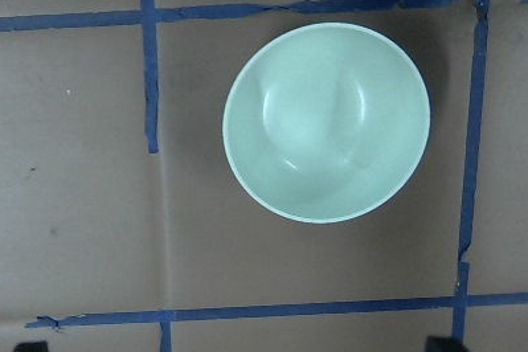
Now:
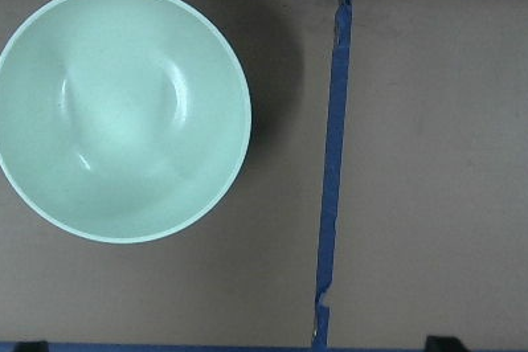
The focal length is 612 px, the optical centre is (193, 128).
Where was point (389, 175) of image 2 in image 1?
[518, 153]
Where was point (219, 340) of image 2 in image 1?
[380, 296]
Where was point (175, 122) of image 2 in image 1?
[351, 123]
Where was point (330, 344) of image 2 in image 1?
[469, 293]
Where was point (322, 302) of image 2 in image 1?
[463, 259]
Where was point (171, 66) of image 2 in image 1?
[344, 79]
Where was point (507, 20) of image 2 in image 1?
out of view
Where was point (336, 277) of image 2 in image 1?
[475, 238]
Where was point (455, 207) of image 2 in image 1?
out of view
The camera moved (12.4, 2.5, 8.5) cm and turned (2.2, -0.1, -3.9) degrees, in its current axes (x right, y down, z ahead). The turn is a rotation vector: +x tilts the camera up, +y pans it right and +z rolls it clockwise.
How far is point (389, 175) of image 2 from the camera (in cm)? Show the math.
Match in image 1: (518, 153)
Lens distortion: small
Without the rotation = (518, 153) rotated by (-2.2, 0.1, 3.9) degrees = (517, 199)
Parallax in x = 517 - 389 = 128 px
Pixels from centre = 517 - 193 = 324 px
Depth = (focal length · move right - pixels from centre · move ahead) / parallax = (612 · 12.4 - 324 · 8.5) / 128 = (7588.8 - 2754) / 128 = 4834.8 / 128 = 37.8 cm
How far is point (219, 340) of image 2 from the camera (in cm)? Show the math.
Match in image 1: (380, 296)
Lens distortion: small
Without the rotation = (380, 296) rotated by (-2.2, 0.1, 3.9) degrees = (371, 334)
Parallax in x = 371 - 219 = 152 px
Pixels from centre = 371 - 193 = 178 px
Depth = (focal length · move right - pixels from centre · move ahead) / parallax = (612 · 12.4 - 178 · 8.5) / 152 = (7588.8 - 1513) / 152 = 6075.8 / 152 = 40.0 cm
